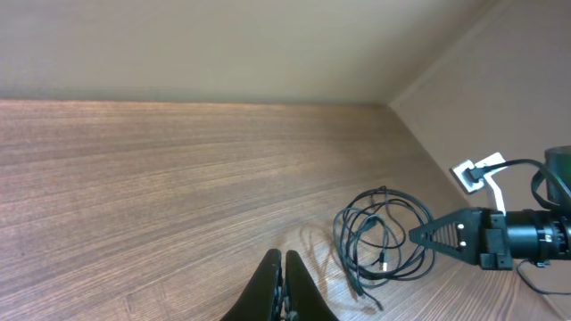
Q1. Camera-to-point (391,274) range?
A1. 51.7 cm.

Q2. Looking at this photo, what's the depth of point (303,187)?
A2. About 55.1 cm.

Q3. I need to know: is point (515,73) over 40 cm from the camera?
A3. yes

